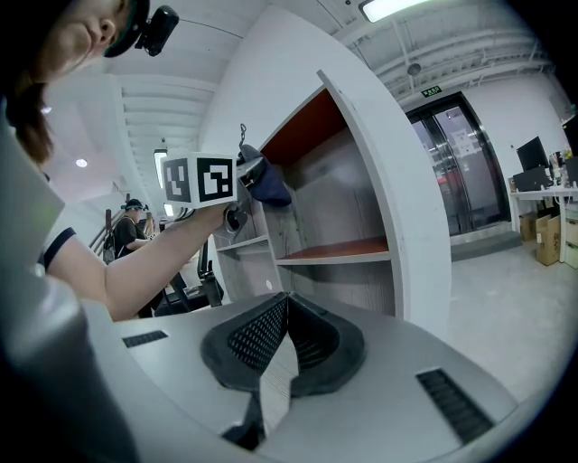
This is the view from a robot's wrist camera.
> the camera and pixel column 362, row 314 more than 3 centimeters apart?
yes
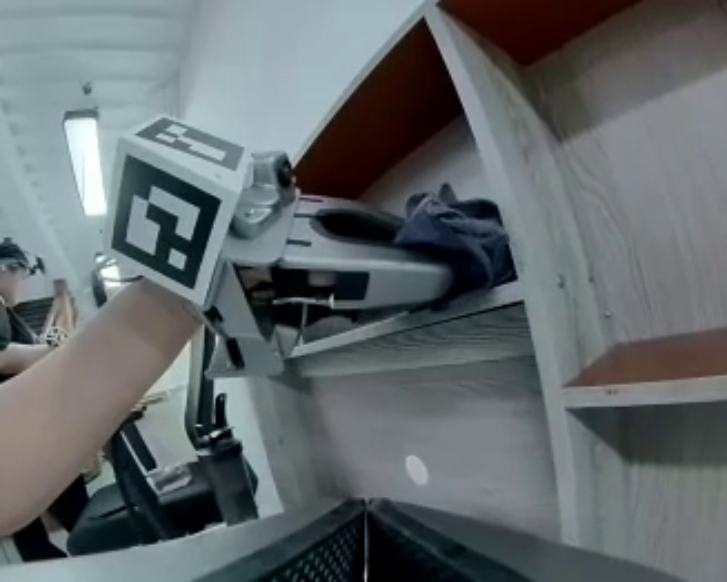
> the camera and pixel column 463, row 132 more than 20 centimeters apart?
yes
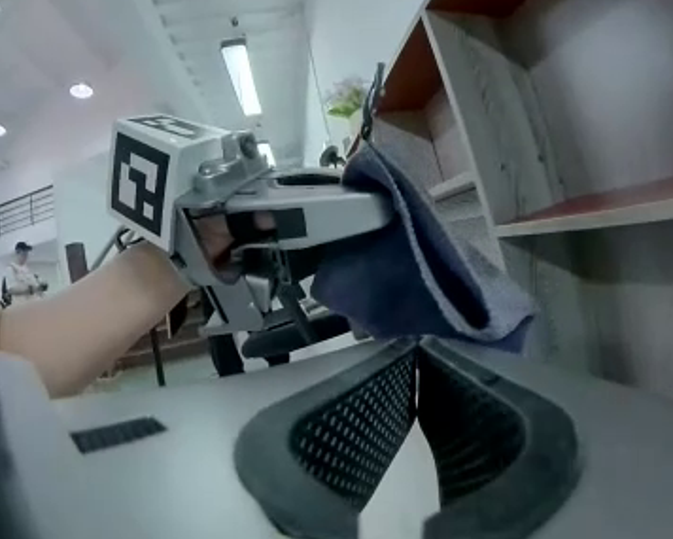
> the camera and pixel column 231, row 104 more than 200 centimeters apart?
yes
